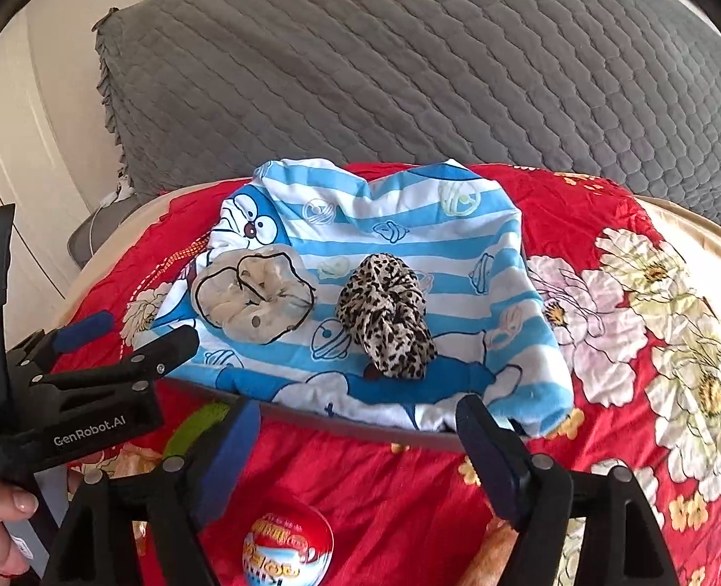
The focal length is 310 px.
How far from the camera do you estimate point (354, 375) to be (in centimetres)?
21.7

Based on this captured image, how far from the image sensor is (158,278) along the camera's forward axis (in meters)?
0.34

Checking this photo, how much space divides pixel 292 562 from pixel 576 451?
0.588 feet

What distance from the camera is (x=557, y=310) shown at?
22.1 centimetres

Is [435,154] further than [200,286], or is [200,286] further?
[435,154]

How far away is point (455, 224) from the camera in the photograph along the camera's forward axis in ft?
0.91

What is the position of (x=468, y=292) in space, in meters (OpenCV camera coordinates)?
(0.092, -0.001, 0.251)

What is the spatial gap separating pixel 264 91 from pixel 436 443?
1.990 ft

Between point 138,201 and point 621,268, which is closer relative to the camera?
point 621,268

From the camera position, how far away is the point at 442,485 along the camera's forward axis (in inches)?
6.09

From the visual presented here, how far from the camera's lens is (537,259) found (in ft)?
0.88

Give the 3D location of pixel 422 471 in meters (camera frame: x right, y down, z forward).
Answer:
(0.039, 0.110, 0.165)

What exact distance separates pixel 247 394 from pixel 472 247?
0.759 ft

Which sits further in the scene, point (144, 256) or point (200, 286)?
point (144, 256)

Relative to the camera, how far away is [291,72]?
44.0cm

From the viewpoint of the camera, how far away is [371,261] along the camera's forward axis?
24.4cm

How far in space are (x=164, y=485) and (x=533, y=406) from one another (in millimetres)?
149

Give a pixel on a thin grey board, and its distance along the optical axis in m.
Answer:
[362,426], 0.159 m
